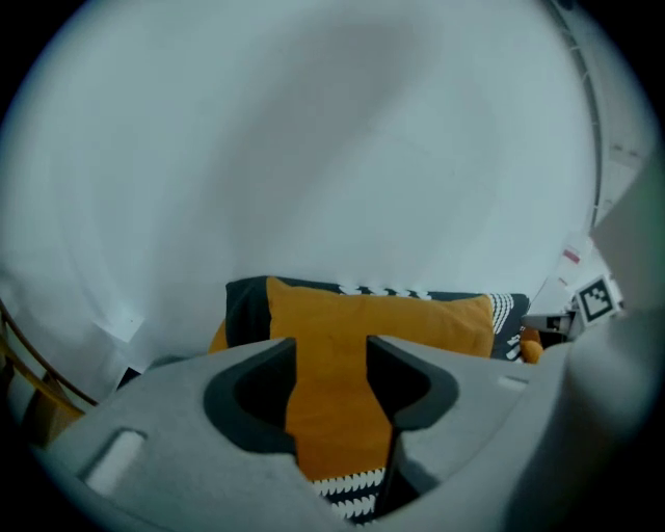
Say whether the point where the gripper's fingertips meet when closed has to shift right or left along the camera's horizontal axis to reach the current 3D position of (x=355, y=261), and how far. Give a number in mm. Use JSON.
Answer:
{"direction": "right", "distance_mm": 39}

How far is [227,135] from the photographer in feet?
0.540

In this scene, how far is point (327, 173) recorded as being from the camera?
0.217m

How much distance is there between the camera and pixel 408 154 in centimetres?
21.2

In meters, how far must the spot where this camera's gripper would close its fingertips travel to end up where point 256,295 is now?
0.194

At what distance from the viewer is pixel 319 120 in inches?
6.92

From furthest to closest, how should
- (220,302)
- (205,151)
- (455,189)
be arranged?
1. (220,302)
2. (455,189)
3. (205,151)

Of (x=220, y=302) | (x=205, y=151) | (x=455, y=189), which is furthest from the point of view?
(x=220, y=302)

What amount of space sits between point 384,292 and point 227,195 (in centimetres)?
34.3

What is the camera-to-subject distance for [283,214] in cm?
24.0

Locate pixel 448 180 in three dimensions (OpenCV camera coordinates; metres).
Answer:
(0.224, -0.161, 0.239)

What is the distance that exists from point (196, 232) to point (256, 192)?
0.136m

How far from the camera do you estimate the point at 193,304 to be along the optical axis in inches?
11.77

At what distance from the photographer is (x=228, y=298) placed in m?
0.248

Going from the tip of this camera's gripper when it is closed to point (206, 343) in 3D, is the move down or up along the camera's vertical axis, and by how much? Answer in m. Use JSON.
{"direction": "down", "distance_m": 0.184}

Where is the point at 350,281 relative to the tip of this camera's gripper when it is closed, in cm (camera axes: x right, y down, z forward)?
(3.2, -1.8, 20.9)

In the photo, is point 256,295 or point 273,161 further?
point 256,295

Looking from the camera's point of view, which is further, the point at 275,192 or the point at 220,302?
the point at 220,302

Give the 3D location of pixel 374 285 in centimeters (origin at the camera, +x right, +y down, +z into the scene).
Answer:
(9.3, 4.6, 33.0)

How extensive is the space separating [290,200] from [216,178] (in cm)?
12.4

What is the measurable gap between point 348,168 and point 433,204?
179 millimetres

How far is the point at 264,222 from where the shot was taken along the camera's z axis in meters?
0.241

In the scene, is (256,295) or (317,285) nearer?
(256,295)

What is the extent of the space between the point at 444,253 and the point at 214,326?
59.8 centimetres

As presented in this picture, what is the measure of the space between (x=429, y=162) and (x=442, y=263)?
234 millimetres

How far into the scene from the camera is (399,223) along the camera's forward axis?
27.4 cm

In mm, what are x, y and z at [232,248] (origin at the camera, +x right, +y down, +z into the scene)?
(-177, -27, 253)
